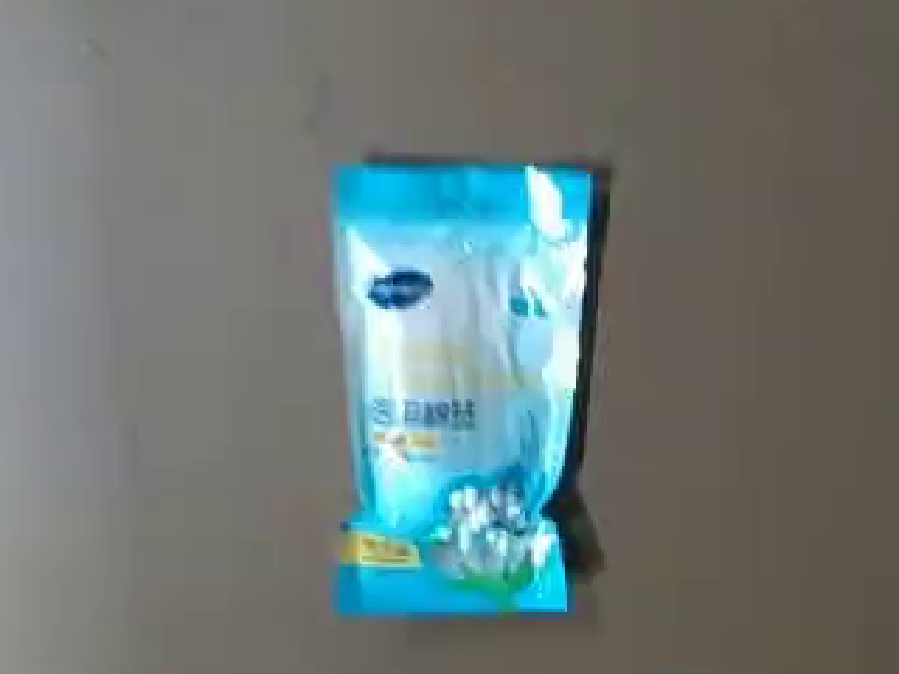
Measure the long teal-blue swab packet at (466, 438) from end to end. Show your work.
True size ≈ 17.4 cm
Opposite edges: (466, 164), (466, 613)
Size in pixels = 613 - 164 = 449 px
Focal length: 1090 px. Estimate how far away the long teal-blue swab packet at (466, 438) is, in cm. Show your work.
Distance from the camera = focal length * true size / size in pixels = 1090 * 17.4 / 449 = 42.2 cm
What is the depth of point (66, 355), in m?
0.423
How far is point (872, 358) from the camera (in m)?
0.409
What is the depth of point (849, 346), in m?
0.408
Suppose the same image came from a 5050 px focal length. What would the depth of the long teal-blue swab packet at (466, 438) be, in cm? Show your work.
Distance from the camera = focal length * true size / size in pixels = 5050 * 17.4 / 449 = 195.7 cm
